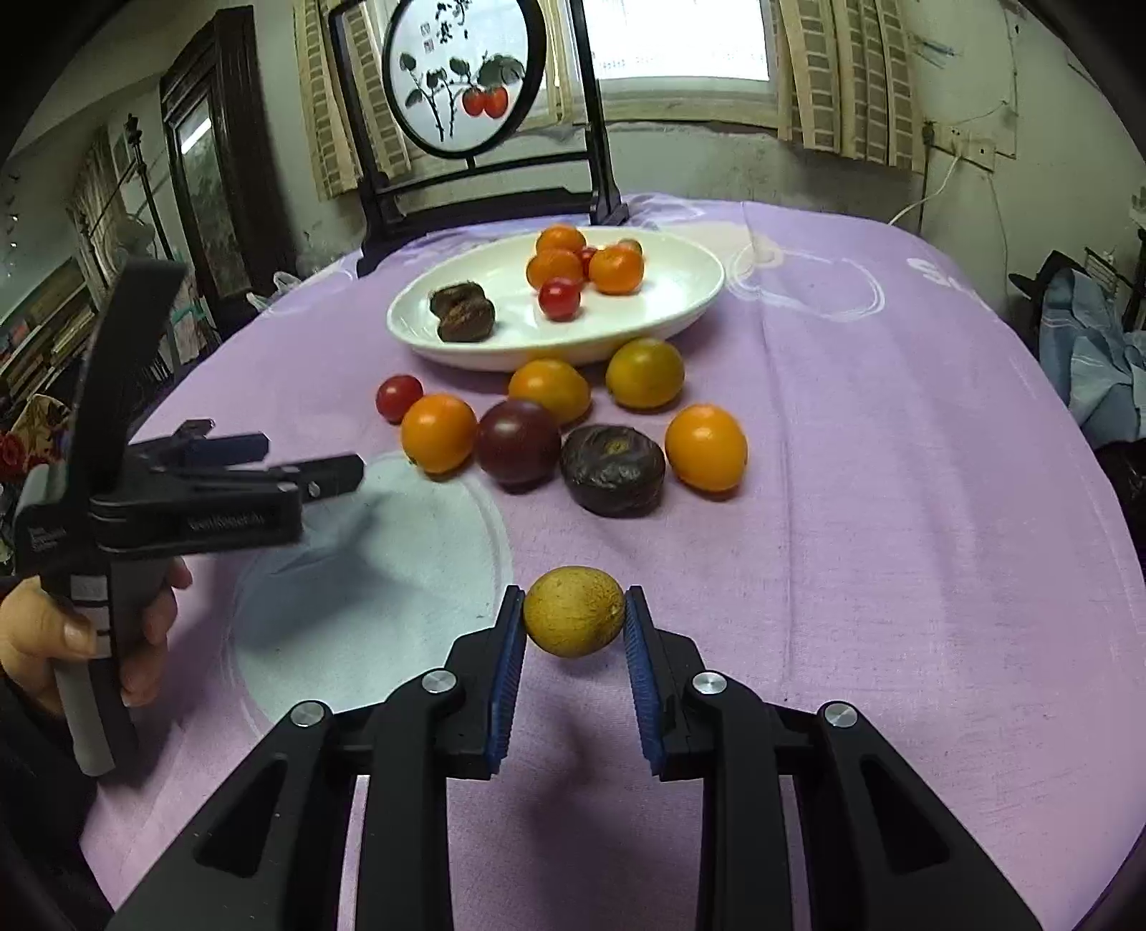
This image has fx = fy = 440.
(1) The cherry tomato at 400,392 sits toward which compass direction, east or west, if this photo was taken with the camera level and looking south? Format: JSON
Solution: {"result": "east"}
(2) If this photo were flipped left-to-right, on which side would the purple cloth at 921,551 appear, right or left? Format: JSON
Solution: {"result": "left"}
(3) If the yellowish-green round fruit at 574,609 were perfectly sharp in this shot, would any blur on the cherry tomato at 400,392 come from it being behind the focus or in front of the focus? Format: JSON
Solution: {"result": "behind the focus"}
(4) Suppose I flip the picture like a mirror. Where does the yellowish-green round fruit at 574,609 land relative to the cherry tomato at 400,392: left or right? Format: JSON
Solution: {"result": "left"}
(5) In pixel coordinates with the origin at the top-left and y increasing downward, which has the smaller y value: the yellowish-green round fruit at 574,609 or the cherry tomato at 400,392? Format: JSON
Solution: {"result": "the cherry tomato"}
